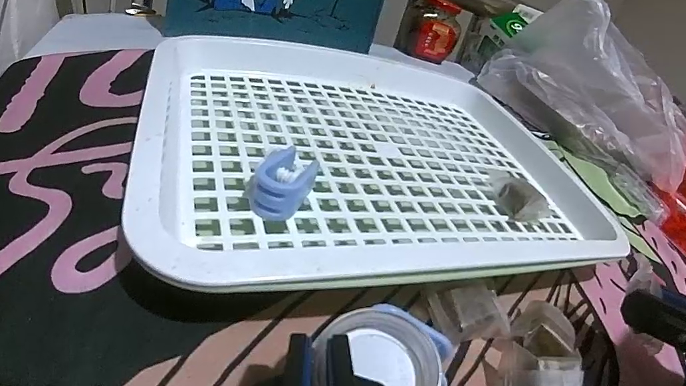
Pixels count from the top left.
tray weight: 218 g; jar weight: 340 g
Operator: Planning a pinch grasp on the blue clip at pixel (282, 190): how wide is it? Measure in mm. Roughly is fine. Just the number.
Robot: 27
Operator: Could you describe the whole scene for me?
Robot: A white tray with a grid of holes sits on a dark cloth with pink lettering, holding a small blue plastic piece and a crumpled translucent bit. A plastic bag, a jar with red on it and other clutter are around the back and right side. Dark gripper tips, a round clear container and some scraps show up near the bottom.
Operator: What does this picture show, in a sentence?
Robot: It shows a cluttered table where a perforated white tray holds a little blue plastic part, seen from just behind a gripper.
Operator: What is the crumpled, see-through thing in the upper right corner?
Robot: It looks like a clear plastic bag.
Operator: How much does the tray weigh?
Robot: The tray weighs 218 g.
